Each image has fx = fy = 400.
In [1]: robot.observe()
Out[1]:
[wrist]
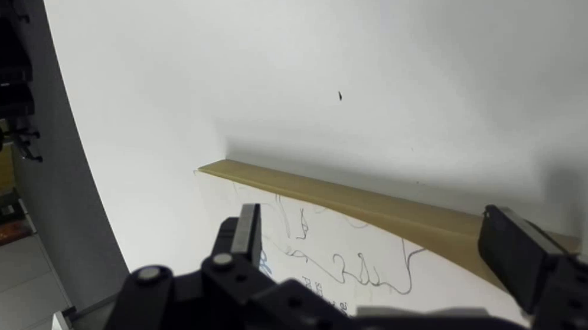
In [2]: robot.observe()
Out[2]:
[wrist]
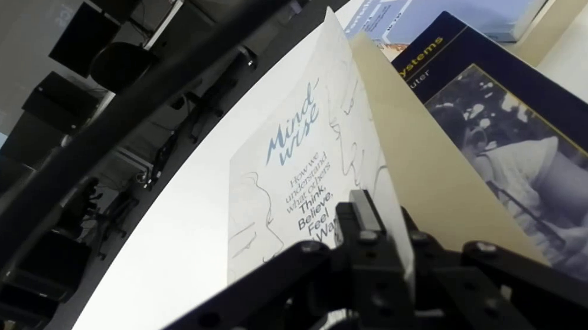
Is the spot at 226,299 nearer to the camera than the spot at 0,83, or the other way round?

the spot at 226,299

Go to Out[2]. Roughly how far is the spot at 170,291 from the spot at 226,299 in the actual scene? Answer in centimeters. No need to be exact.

42 centimetres

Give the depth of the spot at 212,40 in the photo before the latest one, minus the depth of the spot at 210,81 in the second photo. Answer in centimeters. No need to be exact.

-367 centimetres

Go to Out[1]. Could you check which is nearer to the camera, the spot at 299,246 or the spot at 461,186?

the spot at 461,186

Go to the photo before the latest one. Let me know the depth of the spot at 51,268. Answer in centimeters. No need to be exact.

558 centimetres

